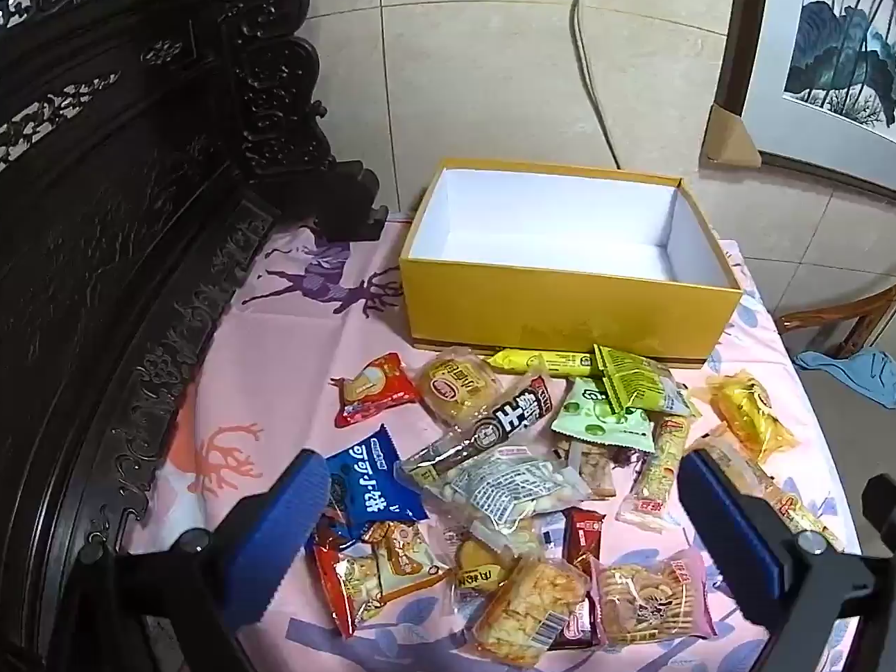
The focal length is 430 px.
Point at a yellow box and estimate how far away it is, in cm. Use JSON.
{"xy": [603, 285], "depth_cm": 36.2}
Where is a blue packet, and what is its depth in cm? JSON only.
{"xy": [368, 494], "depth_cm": 30.1}
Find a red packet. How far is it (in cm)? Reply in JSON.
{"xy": [383, 385], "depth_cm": 38.8}
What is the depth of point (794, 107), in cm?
46.4
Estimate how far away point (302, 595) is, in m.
0.264
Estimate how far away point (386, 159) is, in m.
0.584
